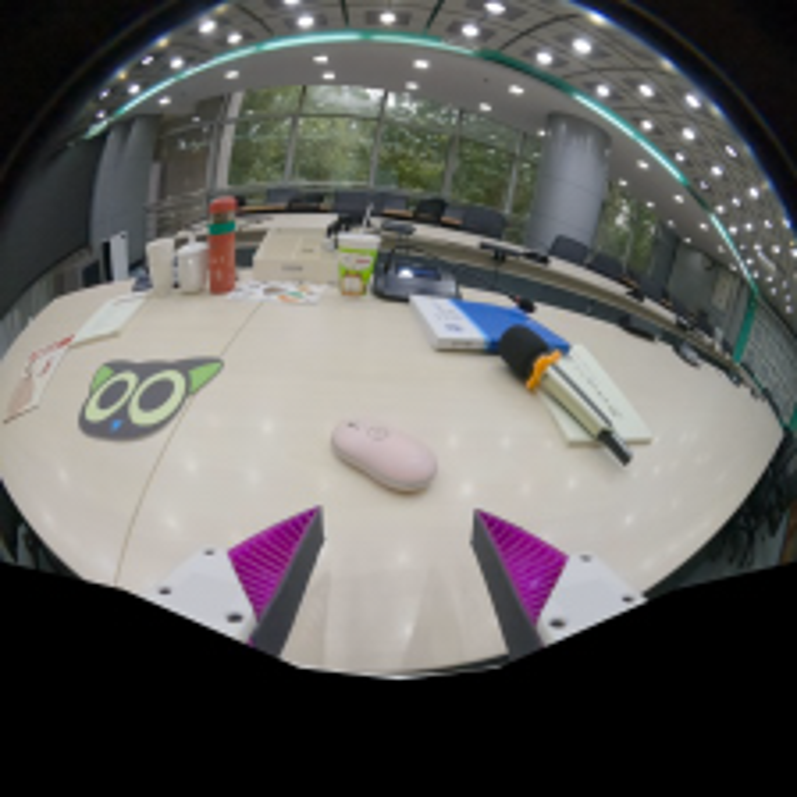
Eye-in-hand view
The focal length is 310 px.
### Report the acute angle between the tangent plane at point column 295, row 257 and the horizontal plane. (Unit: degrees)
27

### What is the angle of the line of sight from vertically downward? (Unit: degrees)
53

